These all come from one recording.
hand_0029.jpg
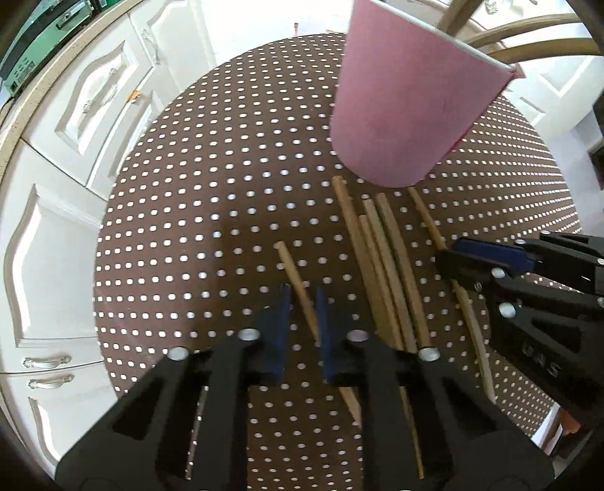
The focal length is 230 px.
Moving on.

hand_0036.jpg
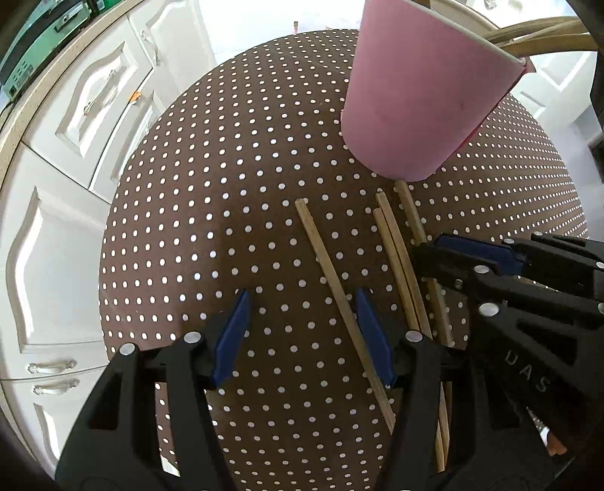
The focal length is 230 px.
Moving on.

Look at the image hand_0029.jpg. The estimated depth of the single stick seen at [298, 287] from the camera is 12 cm.
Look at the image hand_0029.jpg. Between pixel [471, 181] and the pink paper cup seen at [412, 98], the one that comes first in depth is the pink paper cup seen at [412, 98].
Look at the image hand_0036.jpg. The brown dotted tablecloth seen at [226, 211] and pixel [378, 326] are 10 cm apart.
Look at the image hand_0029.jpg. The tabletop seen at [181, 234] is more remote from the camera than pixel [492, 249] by 3 cm.
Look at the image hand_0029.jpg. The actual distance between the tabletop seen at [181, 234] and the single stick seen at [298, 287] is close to 7 cm.
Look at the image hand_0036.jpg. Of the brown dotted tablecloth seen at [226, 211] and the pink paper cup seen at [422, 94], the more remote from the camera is the brown dotted tablecloth.
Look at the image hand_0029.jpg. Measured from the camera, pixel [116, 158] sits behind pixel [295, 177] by 27 cm.
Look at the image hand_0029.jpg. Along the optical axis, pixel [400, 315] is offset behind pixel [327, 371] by 5 cm.
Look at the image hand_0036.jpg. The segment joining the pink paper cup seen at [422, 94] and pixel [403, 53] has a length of 2 cm.
